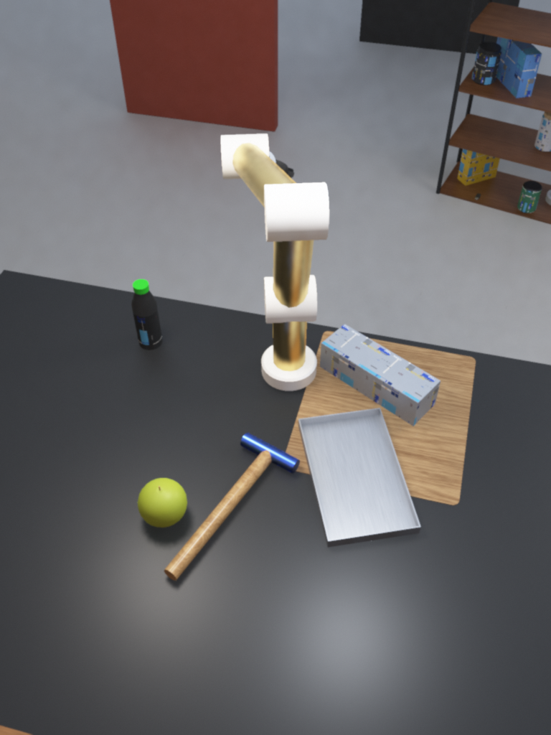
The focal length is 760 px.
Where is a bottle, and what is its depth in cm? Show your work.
Location: (146, 316)
Endpoints: (133, 316), (157, 312)
Size in pixels = sqrt((157 - 133)^2 + (316 - 312)^2) = 24 px
Actual size: about 4.7 cm
Depth = focal length * actual size / size in pixels = 760 * 4.7 / 24 = 148.8 cm
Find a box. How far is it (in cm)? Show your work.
Location: (379, 374)
Endpoints: (326, 339), (431, 406)
Size in pixels = sqrt((431 - 326)^2 + (406 - 339)^2) = 125 px
Actual size: about 23.7 cm
Depth = focal length * actual size / size in pixels = 760 * 23.7 / 125 = 144.1 cm
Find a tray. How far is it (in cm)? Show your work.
Location: (356, 478)
Endpoints: (312, 487), (400, 465)
Size in pixels = sqrt((400 - 312)^2 + (487 - 465)^2) = 91 px
Actual size: about 16.4 cm
Depth = focal length * actual size / size in pixels = 760 * 16.4 / 91 = 137.0 cm
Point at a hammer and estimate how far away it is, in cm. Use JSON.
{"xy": [232, 499], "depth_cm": 126.8}
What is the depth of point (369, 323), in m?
2.63
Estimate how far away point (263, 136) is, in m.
1.44
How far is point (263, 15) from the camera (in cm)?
312.0
